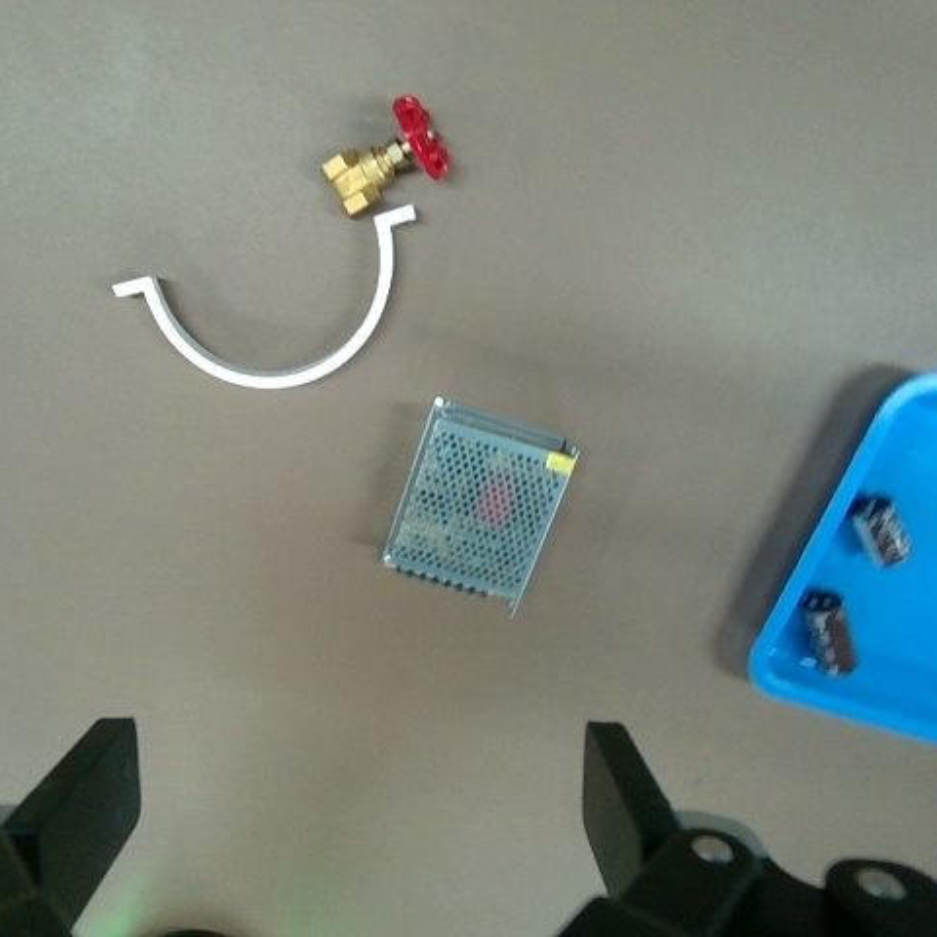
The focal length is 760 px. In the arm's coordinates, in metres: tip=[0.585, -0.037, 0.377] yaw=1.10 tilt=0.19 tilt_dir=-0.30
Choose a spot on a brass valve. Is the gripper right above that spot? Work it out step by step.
Brass valve: pixel (356, 174)
Going straight down, the gripper lands at: (374, 414)
Gap right in the image ~ -0.007 m
Gap up in the image ~ 0.156 m
Image right, in the arm's axes = (cos(yaw), sin(yaw)) = (cos(1.10), sin(1.10)) = (0.454, 0.891)
Image up, in the arm's axes = (-sin(yaw), cos(yaw)) = (-0.891, 0.454)
Move = gap right * image right + gap up * image up = -0.007 * (0.454, 0.891) + 0.156 * (-0.891, 0.454) = (-0.142, 0.065) m
Goal = tip + move = (0.585, -0.037) + (-0.142, 0.065) = (0.443, 0.028) m
Length of the move = sqrt((-0.142)**2 + 0.065**2) = 0.156 m
Lined up (within 0.02 m)? 0.156 >= 0.02, so no
